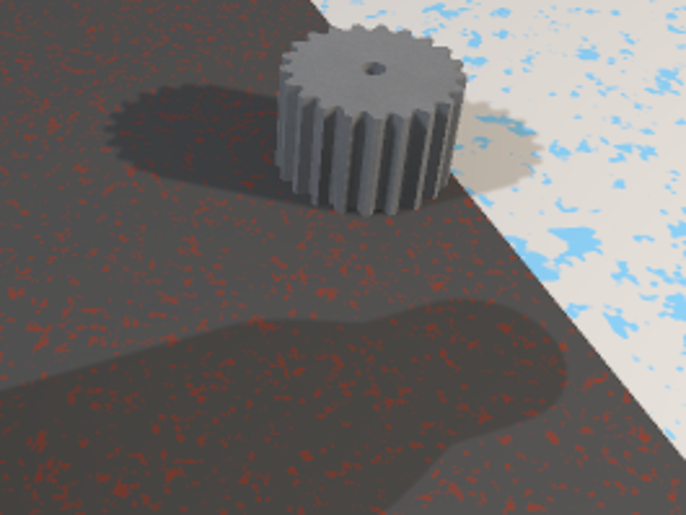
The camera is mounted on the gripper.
the gear at (368,117) depth estimate: 20cm
the point at (288,143) camera distance: 22cm
estimated depth of the point at (76,179): 22cm
closer: the point at (410,213) or the point at (298,487): the point at (298,487)
camera depth of the point at (648,187): 23cm
